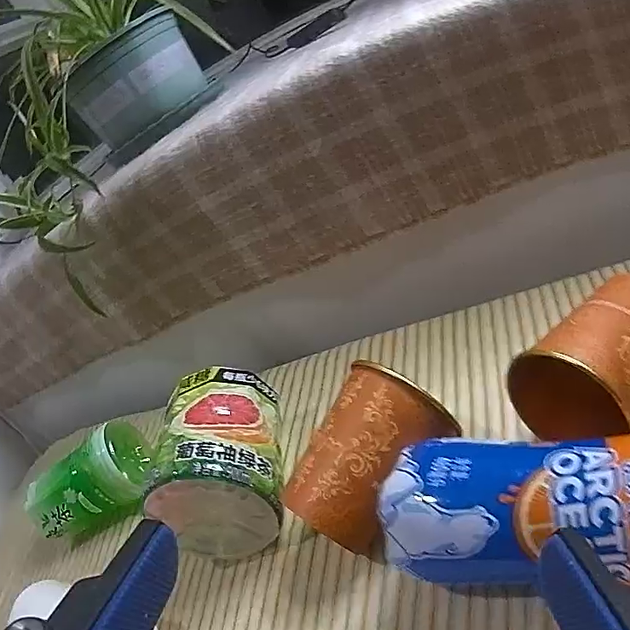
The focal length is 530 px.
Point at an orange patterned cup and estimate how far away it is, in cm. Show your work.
Pixel: (379, 413)
Edge pixels: (311, 525), (415, 385)
Size in the image = sqrt((415 - 311)^2 + (525 - 385)^2) = 174 px
Real size ≈ 8.5 cm
Distance from the camera = focal length * real size / size in the image = 530 * 8.5 / 174 = 25.9 cm
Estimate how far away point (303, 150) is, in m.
0.326
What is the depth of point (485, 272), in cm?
38.6
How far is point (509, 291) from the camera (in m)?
0.395
